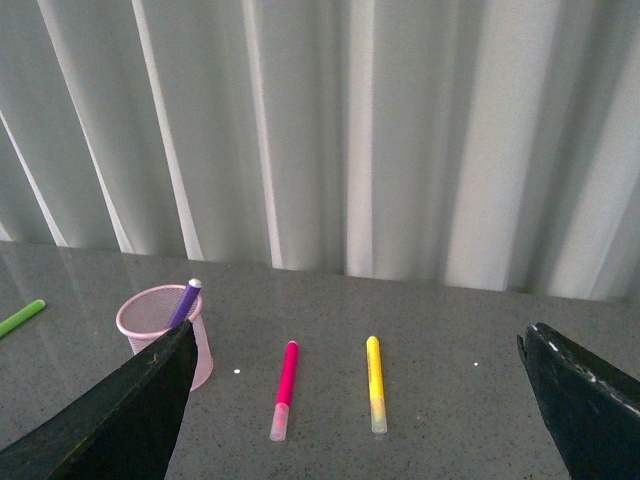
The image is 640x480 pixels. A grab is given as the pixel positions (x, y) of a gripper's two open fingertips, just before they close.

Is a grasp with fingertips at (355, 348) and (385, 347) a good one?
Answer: No

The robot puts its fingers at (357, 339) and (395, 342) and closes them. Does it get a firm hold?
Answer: No

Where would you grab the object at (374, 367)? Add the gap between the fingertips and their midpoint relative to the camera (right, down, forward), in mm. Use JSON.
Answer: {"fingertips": [[359, 379], [390, 379]], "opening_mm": 36, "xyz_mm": [64, 159, 467]}

